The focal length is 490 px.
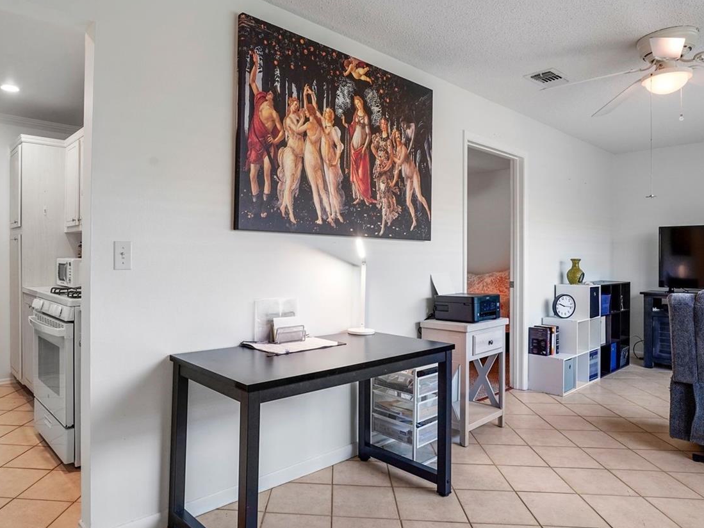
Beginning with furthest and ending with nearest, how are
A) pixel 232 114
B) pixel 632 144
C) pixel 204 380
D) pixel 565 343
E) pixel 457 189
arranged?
1. pixel 632 144
2. pixel 565 343
3. pixel 457 189
4. pixel 232 114
5. pixel 204 380

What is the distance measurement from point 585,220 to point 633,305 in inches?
56.1

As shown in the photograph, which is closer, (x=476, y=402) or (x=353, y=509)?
(x=353, y=509)

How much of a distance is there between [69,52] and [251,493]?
2.70m

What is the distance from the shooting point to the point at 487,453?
9.68ft

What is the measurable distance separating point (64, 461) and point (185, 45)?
2.21 m

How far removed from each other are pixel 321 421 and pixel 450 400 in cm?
70

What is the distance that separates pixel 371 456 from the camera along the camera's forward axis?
279 cm

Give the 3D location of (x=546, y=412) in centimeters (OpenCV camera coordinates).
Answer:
(140, 109, 377)

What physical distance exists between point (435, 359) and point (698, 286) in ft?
14.7

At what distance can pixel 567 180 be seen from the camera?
5.15m

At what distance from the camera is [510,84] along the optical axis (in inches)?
143

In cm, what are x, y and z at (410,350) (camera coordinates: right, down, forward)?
(26, 39, 225)

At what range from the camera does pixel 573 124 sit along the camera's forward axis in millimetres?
4770

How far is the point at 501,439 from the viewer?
126 inches

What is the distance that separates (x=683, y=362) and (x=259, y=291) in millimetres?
2421

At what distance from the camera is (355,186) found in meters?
2.77

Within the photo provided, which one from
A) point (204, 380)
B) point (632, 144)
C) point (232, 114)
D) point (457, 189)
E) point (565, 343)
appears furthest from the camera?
point (632, 144)

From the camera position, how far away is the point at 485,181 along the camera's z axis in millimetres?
5538

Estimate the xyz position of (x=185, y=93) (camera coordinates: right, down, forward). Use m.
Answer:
(-0.73, -0.75, 2.05)

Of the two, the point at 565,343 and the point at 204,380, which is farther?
the point at 565,343

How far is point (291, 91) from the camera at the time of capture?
2.40 m

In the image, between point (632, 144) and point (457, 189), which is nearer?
point (457, 189)
